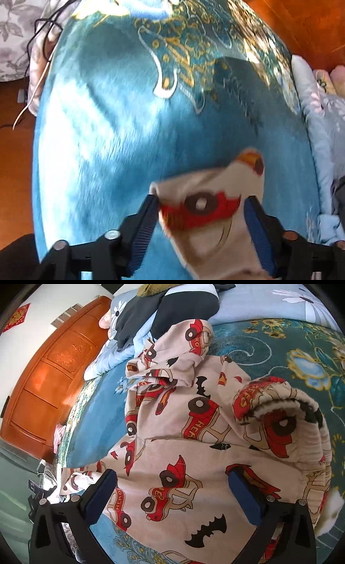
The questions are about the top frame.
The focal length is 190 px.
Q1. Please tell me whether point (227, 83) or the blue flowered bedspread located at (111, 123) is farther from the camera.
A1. I think point (227, 83).

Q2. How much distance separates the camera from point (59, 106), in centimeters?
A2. Roughly 11.9 centimeters from the viewpoint.

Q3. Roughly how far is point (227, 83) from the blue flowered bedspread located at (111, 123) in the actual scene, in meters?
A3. Best guess: 0.180 meters.

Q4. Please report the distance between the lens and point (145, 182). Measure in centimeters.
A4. That's 13.6 centimeters.

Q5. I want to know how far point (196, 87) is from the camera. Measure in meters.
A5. Roughly 0.199 meters.

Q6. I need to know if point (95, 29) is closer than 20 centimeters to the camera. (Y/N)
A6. Y

